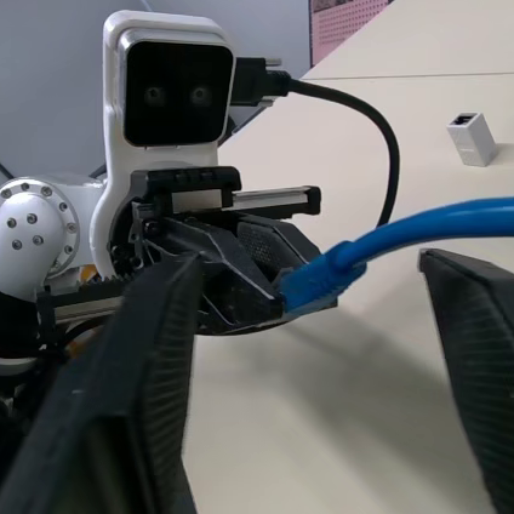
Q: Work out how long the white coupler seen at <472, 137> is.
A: 1.5 inches.
